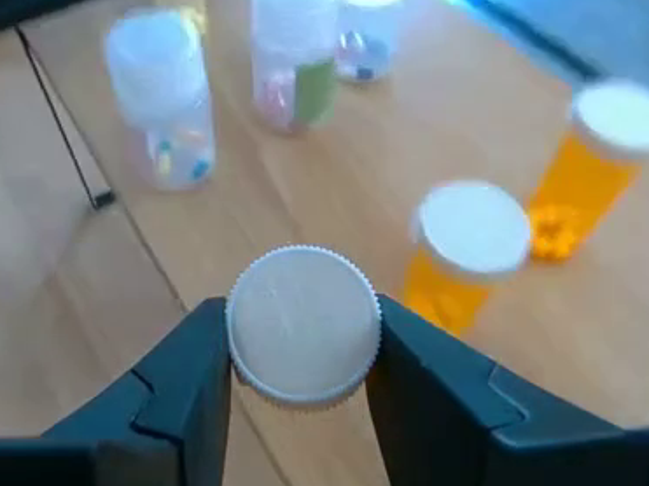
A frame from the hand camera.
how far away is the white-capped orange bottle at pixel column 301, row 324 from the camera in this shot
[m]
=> 0.091m.
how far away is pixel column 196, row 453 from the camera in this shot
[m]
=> 0.068m.
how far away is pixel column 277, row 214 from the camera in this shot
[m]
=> 0.218m.
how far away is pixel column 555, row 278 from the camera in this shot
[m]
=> 0.212m.
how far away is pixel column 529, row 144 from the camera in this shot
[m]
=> 0.250m.
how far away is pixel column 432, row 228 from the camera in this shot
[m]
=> 0.141m.
